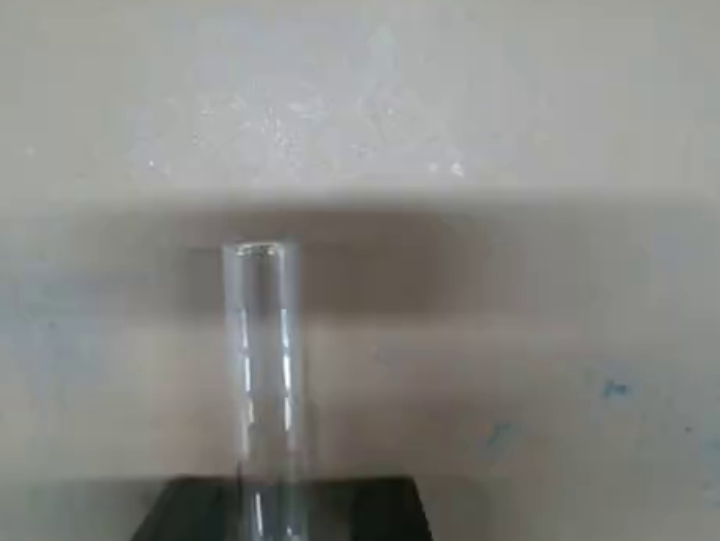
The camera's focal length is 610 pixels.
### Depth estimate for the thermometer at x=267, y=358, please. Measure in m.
I'd estimate 0.16 meters.

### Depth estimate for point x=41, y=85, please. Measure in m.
I'd estimate 0.15 meters.

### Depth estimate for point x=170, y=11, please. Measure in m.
I'd estimate 0.15 meters.

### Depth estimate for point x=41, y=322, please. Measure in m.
I'd estimate 0.15 meters.

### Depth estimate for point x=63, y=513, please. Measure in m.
I'd estimate 0.16 meters.

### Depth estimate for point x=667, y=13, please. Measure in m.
I'd estimate 0.15 meters.

